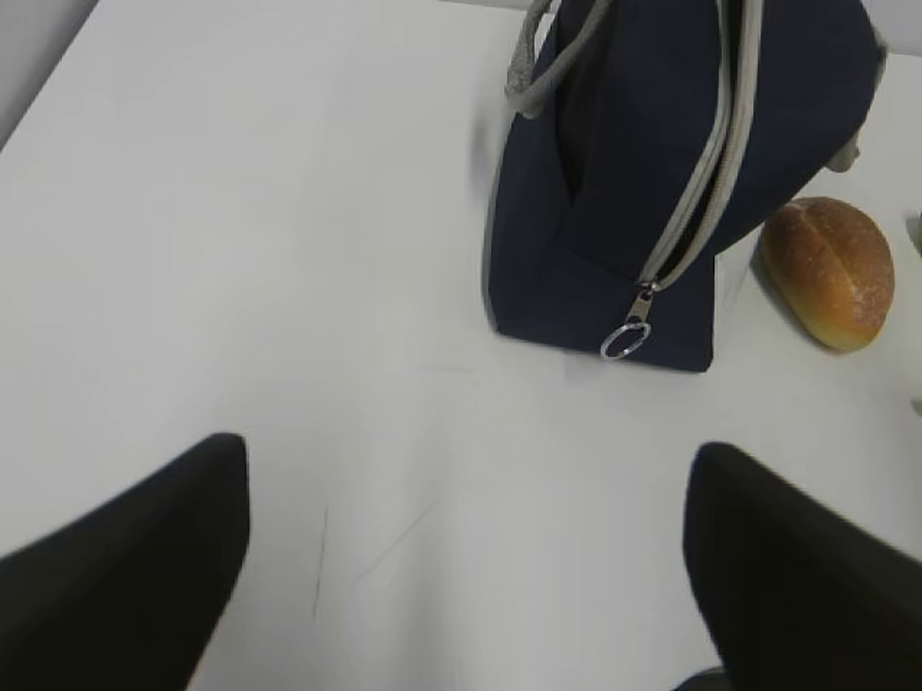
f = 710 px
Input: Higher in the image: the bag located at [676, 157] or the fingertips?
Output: In the image, the bag located at [676, 157] appears higher than the fingertips.
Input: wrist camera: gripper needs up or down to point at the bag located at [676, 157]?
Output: Up from the camera's view.
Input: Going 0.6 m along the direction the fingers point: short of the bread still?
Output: No
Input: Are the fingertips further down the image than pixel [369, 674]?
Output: No.
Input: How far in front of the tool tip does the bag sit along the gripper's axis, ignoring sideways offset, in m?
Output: Approximately 0.204 m.
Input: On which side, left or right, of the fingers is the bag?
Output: Right, that's it.
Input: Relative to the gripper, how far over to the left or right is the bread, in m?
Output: Maybe 0.223 m right.
